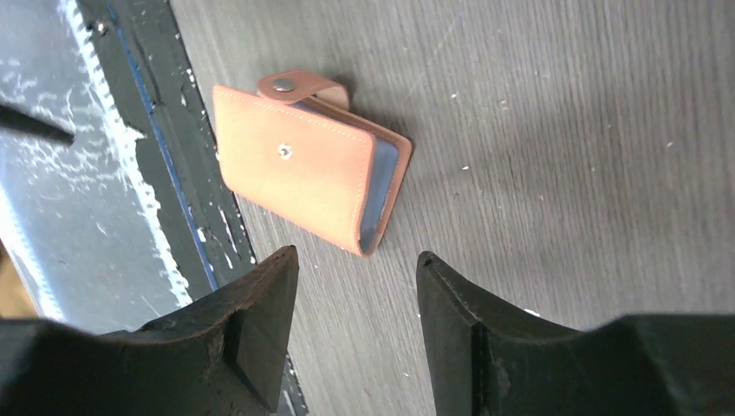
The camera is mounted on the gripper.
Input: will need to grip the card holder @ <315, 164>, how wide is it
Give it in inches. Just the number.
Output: 4.4
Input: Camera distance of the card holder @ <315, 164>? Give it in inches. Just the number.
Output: 7.3
